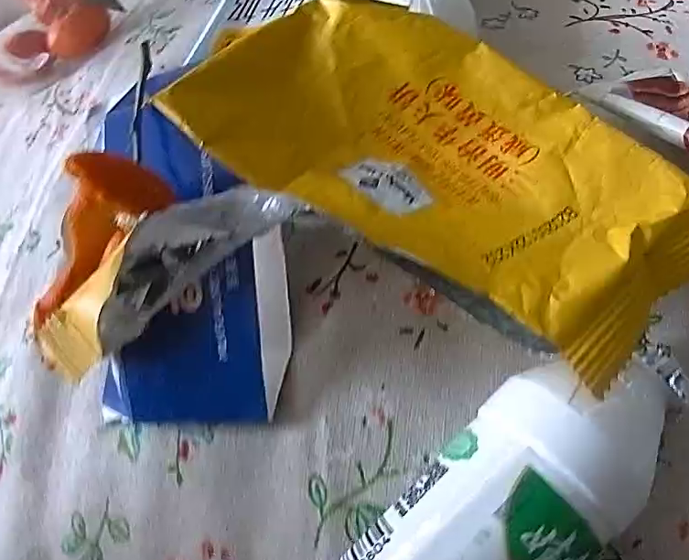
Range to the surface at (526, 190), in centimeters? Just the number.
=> 10.9
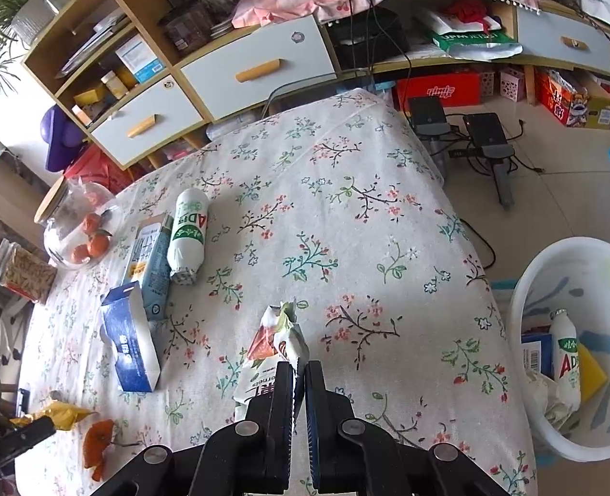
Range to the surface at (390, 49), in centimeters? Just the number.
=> 62.6
